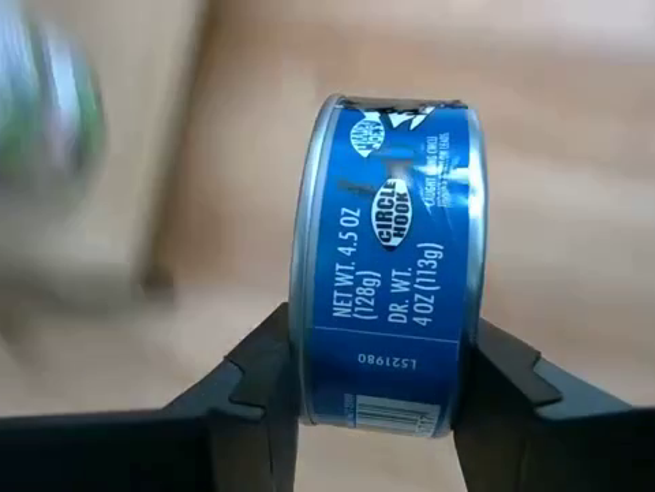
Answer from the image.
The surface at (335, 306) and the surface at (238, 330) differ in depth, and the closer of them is the surface at (335, 306).
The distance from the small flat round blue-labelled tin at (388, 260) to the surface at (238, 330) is 17.7 centimetres.
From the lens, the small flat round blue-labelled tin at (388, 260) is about 7.6 centimetres away.
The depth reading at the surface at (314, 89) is 24.0 centimetres.
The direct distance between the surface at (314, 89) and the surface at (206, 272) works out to 11.6 centimetres.
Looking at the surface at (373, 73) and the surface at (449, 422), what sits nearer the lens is the surface at (449, 422).
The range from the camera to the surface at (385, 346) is 7.8 centimetres.
